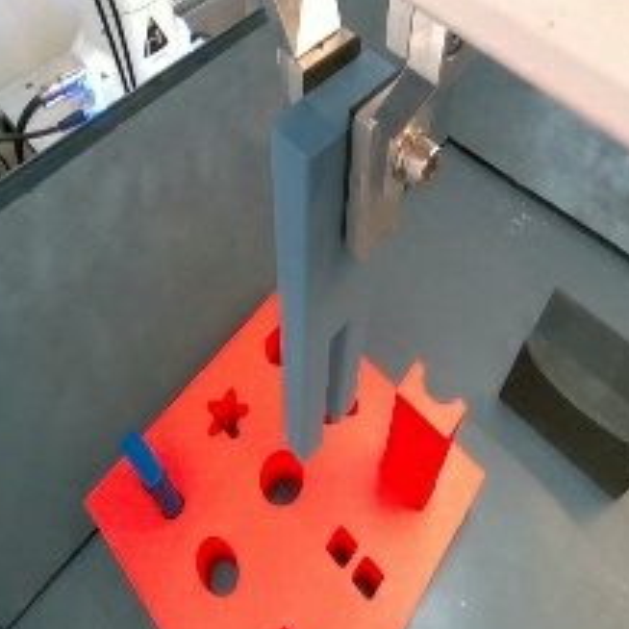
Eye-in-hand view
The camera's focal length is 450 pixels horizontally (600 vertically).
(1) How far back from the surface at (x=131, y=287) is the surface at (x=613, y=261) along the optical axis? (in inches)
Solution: 5
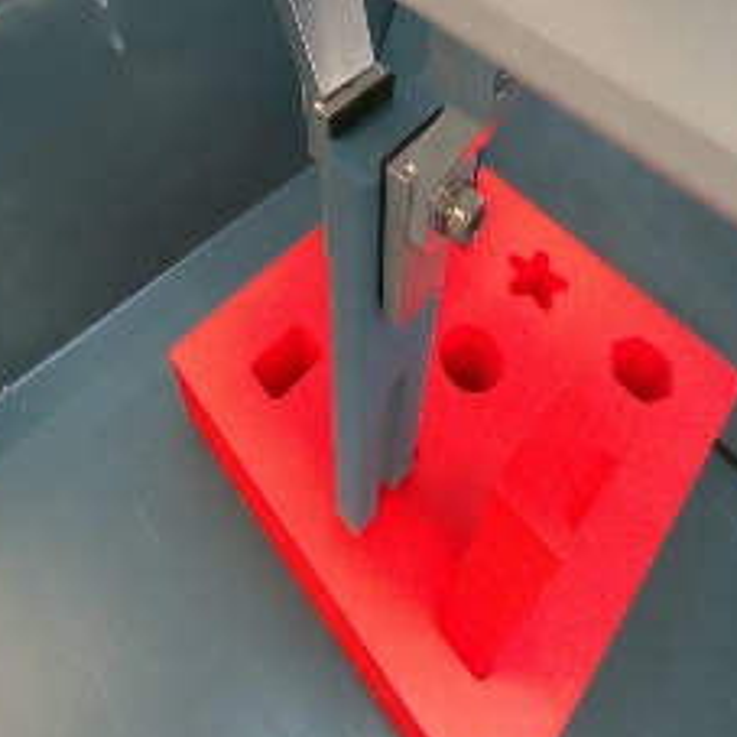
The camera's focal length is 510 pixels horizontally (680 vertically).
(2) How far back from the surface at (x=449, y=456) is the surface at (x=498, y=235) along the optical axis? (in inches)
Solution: 3
